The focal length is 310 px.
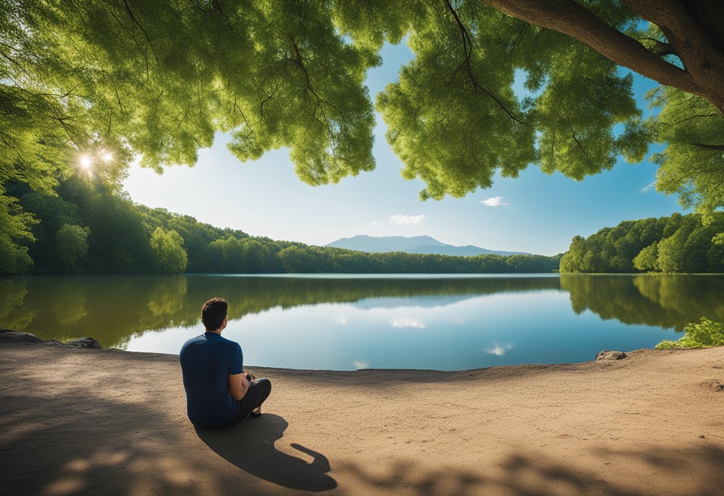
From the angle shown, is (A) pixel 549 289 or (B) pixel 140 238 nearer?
(A) pixel 549 289

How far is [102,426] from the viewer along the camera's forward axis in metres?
3.14

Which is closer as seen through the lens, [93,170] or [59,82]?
[59,82]

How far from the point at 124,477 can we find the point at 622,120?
899cm

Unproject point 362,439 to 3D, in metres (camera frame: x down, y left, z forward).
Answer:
(1.86, -0.01, 3.06)

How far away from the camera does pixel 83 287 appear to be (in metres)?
26.2

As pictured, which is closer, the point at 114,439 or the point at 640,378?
the point at 114,439

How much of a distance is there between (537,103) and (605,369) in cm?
533

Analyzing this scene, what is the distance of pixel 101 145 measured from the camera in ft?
20.8

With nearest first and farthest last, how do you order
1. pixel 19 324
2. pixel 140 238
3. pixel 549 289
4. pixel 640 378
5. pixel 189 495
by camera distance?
pixel 189 495
pixel 640 378
pixel 19 324
pixel 549 289
pixel 140 238

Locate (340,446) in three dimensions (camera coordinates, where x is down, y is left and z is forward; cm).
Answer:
(182, 19, 289)

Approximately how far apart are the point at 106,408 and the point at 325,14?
21.3 ft

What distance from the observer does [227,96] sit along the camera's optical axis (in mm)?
6320

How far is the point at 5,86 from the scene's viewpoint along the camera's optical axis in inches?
227

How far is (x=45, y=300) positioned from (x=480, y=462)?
23610 mm

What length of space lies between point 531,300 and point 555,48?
22.9 m

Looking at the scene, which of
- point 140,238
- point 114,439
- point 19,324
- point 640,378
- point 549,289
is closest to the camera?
point 114,439

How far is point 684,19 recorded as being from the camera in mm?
3000

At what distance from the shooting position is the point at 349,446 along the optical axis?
2.91m

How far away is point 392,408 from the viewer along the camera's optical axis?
394cm

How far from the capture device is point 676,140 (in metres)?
8.66

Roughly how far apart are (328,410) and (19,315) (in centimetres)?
1624

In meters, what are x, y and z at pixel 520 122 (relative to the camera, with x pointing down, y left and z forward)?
(-2.59, -3.27, 6.52)
